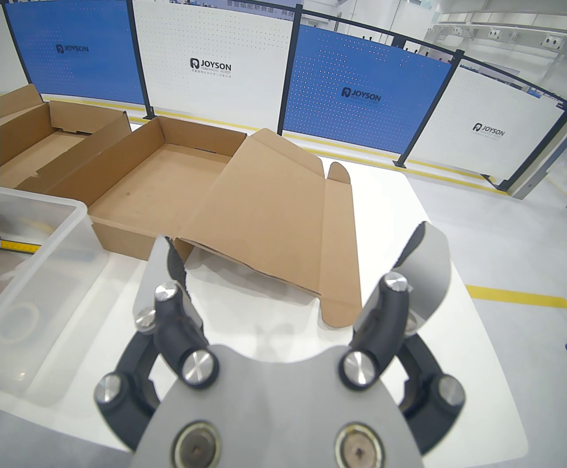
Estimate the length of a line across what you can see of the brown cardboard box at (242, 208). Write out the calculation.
True size ≈ 48.1 cm
Opposite edges: (93, 157), (355, 247)
Size in pixels = √((355 - 93)² + (247 - 157)²) = 277 px
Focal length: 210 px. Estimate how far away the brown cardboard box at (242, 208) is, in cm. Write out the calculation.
Depth = focal length × true size / size in pixels = 210 × 48.1 / 277 = 36.5 cm
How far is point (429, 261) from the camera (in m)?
0.09
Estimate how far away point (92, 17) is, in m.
1.71
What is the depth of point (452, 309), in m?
0.33
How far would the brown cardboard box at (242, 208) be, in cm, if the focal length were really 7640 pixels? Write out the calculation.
Depth = focal length × true size / size in pixels = 7640 × 48.1 / 277 = 1326.7 cm
